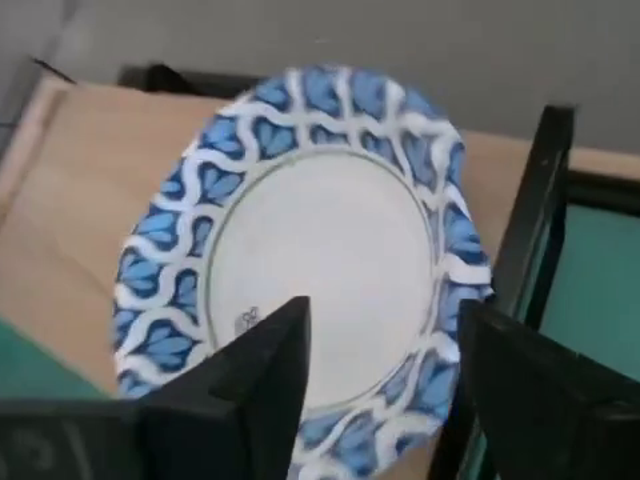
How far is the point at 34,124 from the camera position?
69.1 cm

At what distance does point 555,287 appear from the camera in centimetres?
30.5

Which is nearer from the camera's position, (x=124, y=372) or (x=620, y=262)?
(x=124, y=372)

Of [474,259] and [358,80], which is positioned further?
[358,80]

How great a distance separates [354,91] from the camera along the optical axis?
19.5 centimetres

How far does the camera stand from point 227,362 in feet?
0.236

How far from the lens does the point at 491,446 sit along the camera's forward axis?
84 millimetres

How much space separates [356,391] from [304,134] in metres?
0.129

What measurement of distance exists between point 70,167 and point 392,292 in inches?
11.95

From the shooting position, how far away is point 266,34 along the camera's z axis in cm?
167.5

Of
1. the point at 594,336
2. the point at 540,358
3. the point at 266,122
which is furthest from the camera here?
the point at 594,336

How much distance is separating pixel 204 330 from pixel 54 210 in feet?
0.692

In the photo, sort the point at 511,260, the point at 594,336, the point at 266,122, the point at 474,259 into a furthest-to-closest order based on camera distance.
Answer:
1. the point at 594,336
2. the point at 266,122
3. the point at 511,260
4. the point at 474,259

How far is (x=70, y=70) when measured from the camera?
7.380ft

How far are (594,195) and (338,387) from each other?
9.36 inches

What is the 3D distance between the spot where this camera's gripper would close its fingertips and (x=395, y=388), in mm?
65

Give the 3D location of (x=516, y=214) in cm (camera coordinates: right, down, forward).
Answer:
(8.5, -1.1, 18.1)

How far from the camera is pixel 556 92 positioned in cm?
109.8

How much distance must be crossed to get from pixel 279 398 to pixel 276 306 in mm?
150

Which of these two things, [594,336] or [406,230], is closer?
[406,230]

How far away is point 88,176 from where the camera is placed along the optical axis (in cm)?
34.8

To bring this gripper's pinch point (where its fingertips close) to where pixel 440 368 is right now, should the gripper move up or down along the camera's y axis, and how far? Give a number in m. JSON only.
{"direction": "down", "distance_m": 0.024}

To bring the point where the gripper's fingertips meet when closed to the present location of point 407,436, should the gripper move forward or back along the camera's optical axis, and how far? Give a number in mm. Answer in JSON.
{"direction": "forward", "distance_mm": 33}

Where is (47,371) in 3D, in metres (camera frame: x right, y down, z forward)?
(-0.330, 0.159, 0.537)

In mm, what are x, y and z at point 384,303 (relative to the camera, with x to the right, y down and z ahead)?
(29, 29, 193)

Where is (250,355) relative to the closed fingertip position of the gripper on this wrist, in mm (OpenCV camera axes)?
(-29, 0, -35)
